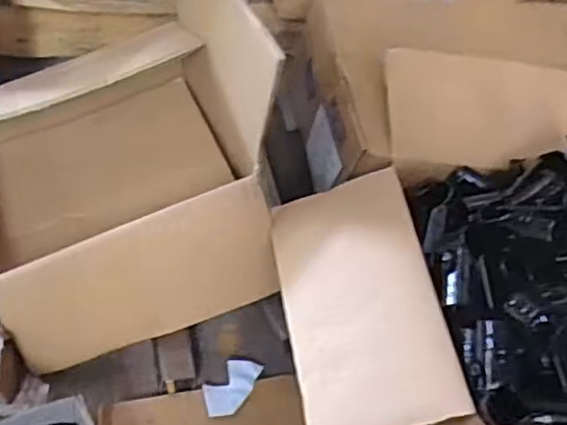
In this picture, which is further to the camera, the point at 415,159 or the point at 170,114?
the point at 170,114

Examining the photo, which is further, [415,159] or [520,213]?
[415,159]

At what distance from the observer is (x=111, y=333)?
719 millimetres

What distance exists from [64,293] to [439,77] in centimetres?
48.5

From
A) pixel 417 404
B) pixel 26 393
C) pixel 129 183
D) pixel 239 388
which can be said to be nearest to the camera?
pixel 417 404

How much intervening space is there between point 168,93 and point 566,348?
0.564m

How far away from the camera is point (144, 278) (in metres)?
0.723

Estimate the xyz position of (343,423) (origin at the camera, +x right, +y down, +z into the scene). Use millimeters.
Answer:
(48, 177, 577)

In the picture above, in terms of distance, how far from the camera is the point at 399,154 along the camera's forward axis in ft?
2.418

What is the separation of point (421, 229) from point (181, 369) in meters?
0.292

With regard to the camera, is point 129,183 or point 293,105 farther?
point 293,105

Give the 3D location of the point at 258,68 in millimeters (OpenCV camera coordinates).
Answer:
(-26, -135, 639)

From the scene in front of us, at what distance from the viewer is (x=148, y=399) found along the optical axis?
725 mm

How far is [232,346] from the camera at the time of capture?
2.724 ft

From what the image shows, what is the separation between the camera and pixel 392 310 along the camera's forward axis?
2.057 ft

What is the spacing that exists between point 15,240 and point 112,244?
0.167 m

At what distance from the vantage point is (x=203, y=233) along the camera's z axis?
722 millimetres

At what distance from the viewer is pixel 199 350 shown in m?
0.802

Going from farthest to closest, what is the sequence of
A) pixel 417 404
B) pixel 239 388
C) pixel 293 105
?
pixel 293 105
pixel 239 388
pixel 417 404

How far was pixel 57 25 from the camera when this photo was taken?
920 millimetres

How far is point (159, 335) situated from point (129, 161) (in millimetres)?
257

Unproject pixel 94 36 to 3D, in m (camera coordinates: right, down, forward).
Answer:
(-0.274, -0.257, 0.949)

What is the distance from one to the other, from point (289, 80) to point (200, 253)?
0.364 m
